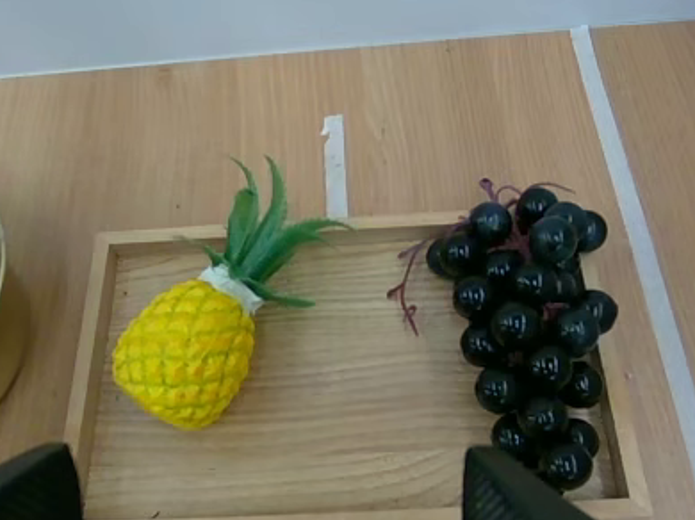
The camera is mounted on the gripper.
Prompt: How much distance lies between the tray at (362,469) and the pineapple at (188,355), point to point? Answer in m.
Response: 0.097m

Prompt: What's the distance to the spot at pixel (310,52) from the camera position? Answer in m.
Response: 0.465m

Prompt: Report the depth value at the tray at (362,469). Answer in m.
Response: 0.317m

